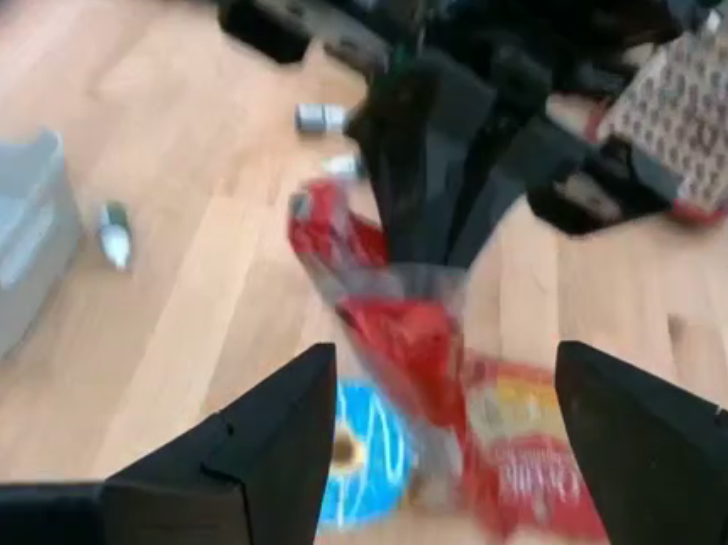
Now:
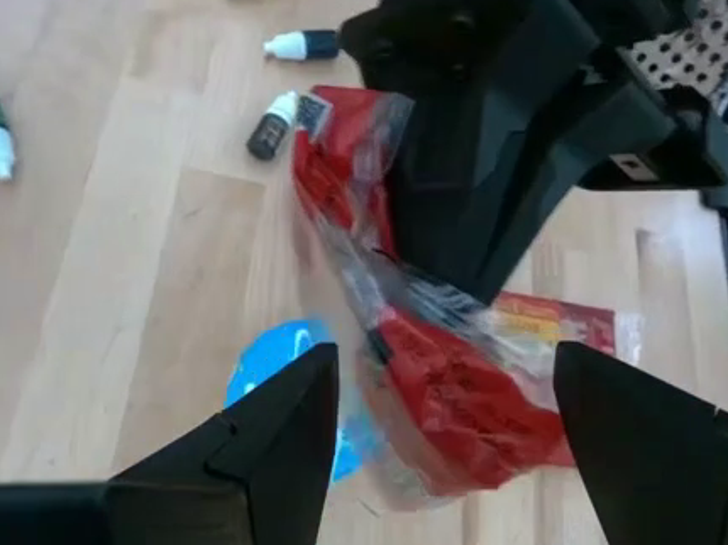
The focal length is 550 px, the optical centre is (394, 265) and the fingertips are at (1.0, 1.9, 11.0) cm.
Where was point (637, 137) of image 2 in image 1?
[553, 160]
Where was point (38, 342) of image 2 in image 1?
[124, 394]
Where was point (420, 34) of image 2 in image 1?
[385, 113]
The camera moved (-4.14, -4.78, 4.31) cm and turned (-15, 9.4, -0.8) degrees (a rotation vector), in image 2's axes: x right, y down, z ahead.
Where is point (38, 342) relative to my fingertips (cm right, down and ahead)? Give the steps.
Same point in image 1: (124, 394)
Lens distortion: small
Without the rotation = (124, 394) rotated by (15, -9.4, 0.8) degrees = (9, 248)
Shift in y = 248 - 342 = -94 px
Pixels from centre = 248 - 265 = -17 px
Depth = (focal length * move down - pixels from centre * move ahead) / shift = (550 * (-4.78) - (-17) * 4.31) / (-94) = (-2629 - (-73.27)) / (-94) = -2555.73 / (-94) = 27.2 cm
Right of the camera: about -17.8 cm
Down from the camera: about 3.9 cm
Offset = (right, down, depth) - fingertips = (-17.8, 3.9, 27.2) - (1.0, 1.9, 11.0) = (-18.8, 2.0, 16.2) cm
Would closing now pinch that exact spot? no
